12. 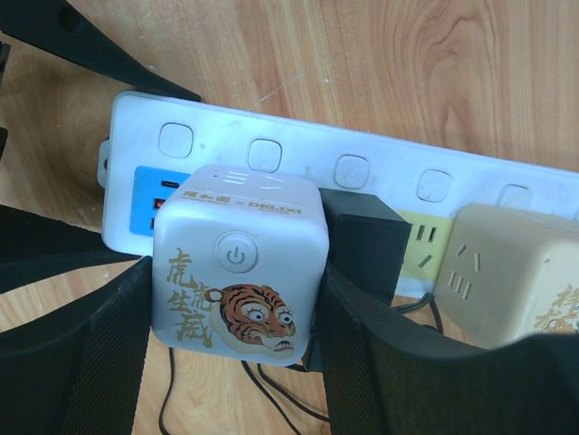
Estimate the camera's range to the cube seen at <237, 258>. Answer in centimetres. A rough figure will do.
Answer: Roughly 12 cm.
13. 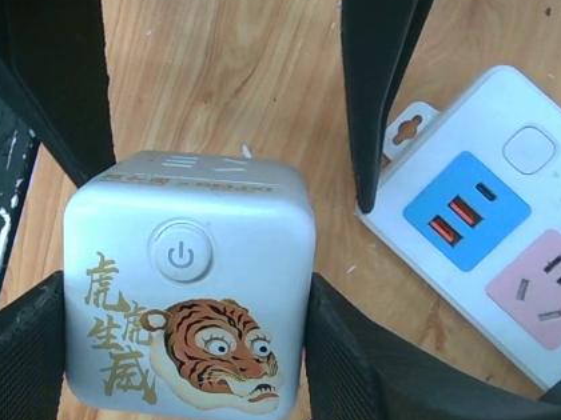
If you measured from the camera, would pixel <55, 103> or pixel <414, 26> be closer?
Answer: Pixel <414, 26>.
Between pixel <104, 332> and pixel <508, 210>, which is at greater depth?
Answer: Pixel <508, 210>.
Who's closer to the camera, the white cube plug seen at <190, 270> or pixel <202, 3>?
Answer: The white cube plug seen at <190, 270>.
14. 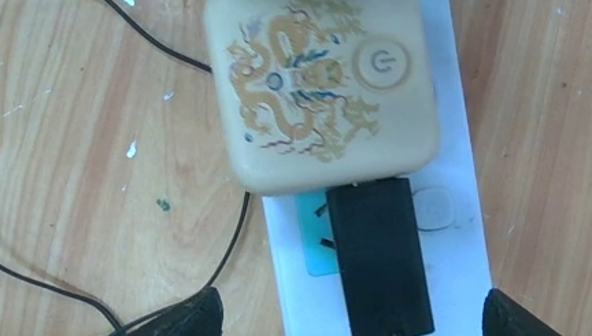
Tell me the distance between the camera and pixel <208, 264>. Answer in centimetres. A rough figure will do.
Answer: Roughly 25 cm.
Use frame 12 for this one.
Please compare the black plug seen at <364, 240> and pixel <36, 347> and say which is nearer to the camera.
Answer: Pixel <36, 347>.
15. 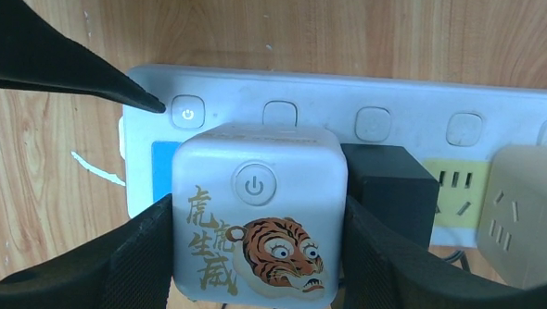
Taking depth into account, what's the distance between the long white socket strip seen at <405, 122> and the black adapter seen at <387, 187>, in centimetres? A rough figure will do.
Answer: Roughly 5 cm.
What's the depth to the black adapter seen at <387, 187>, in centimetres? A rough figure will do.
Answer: Roughly 14 cm.
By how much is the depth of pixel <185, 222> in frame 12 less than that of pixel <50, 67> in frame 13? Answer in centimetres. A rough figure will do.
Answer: 4 cm.
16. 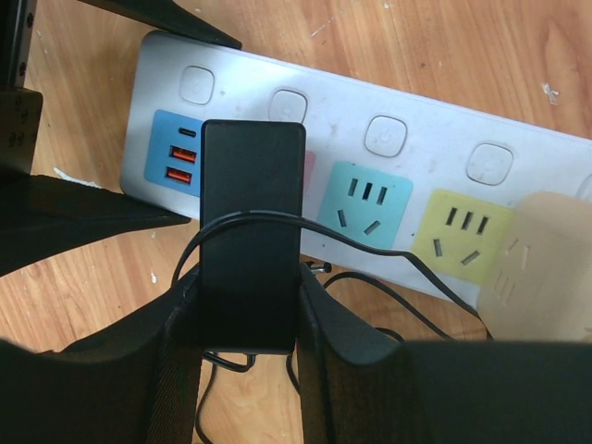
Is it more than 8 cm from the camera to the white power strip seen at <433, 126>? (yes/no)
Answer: Yes.
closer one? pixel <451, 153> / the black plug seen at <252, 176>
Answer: The black plug seen at <252, 176>.
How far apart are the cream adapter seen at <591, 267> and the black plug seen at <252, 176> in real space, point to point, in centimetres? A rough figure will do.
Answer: Roughly 9 cm.
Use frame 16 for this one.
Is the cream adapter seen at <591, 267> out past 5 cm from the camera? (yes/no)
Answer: Yes.
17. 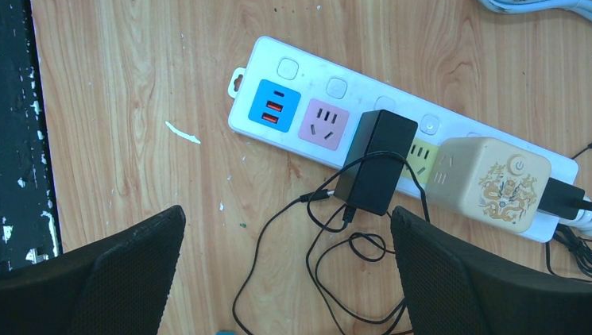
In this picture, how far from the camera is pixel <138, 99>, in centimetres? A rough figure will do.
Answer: Roughly 29 cm.
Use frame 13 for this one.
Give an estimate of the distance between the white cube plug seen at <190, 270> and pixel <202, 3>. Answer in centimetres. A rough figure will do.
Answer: Roughly 17 cm.
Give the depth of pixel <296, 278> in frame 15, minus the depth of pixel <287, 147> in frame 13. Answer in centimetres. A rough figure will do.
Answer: -13 cm.
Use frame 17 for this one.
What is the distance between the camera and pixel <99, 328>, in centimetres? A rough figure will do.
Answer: Roughly 9 cm.
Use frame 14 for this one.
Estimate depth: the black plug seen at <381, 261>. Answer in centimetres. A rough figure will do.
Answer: Roughly 17 cm.
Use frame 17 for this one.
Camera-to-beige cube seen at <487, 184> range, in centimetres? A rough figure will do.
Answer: Roughly 23 cm.
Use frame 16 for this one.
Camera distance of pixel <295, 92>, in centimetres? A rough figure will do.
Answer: Roughly 17 cm.
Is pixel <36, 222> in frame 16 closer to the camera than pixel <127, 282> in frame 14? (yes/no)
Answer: Yes.
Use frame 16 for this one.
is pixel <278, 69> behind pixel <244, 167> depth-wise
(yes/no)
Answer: Yes.
